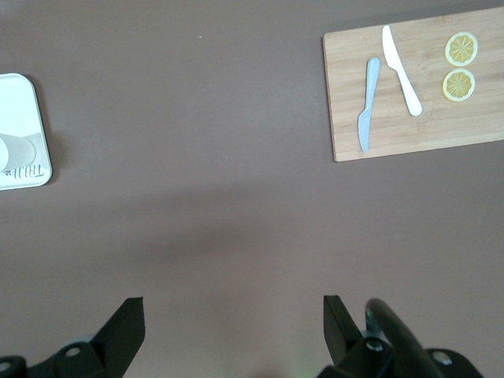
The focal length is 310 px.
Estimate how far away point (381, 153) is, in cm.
59.1
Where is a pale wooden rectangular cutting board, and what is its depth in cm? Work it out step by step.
Location: (346, 118)
Opposite edges: (410, 21), (427, 150)
Apparent size = sqrt((427 - 410)**2 + (150 - 21)**2) = 130 px
True size ~ 24.0 cm
Distance = focal length * true size / apparent size = 310 * 24.0 / 130 = 57.2 cm
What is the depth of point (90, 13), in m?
0.572
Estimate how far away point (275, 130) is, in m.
0.599
